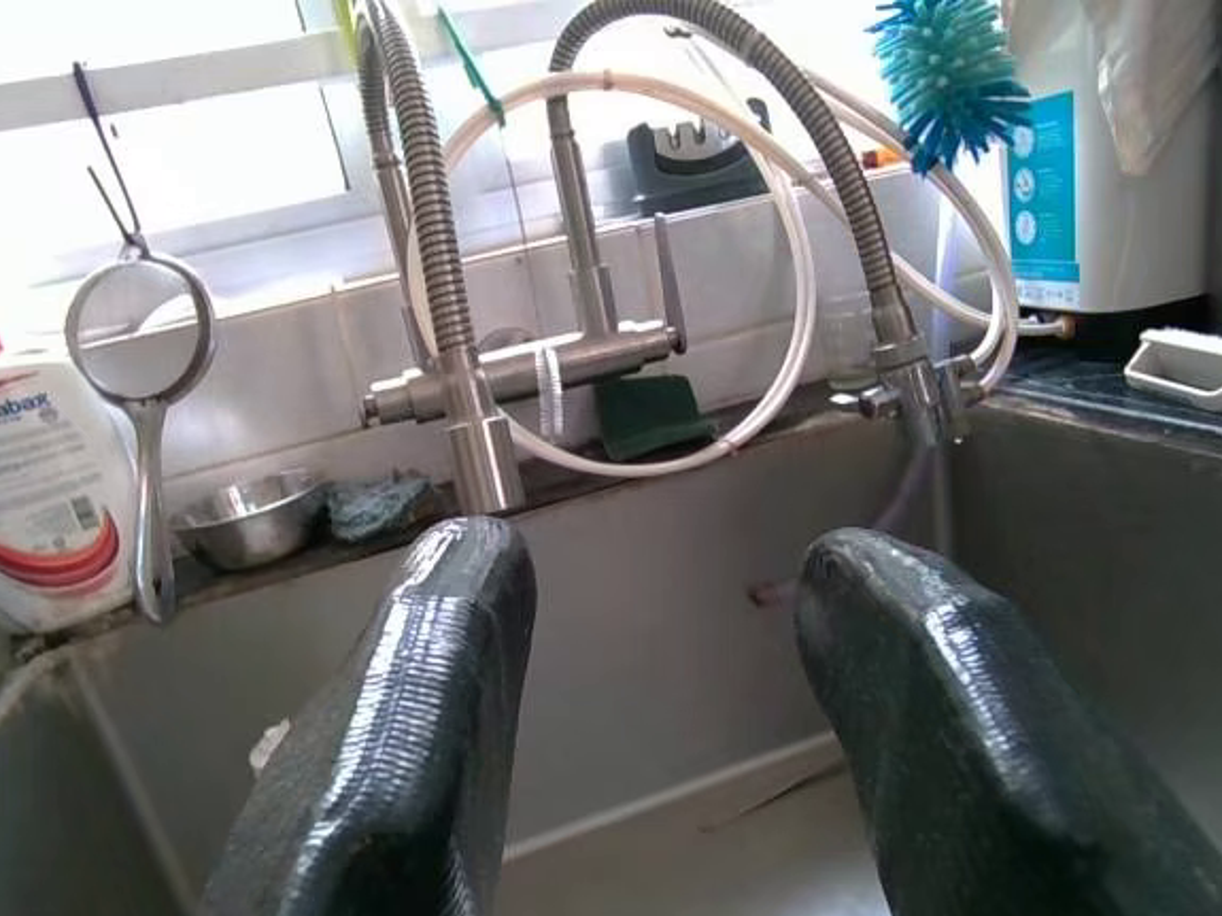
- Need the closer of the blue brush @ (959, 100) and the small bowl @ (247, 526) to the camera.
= blue brush
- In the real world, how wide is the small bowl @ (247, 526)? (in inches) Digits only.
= 2.9
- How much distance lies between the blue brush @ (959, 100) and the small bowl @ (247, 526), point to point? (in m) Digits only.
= 0.412
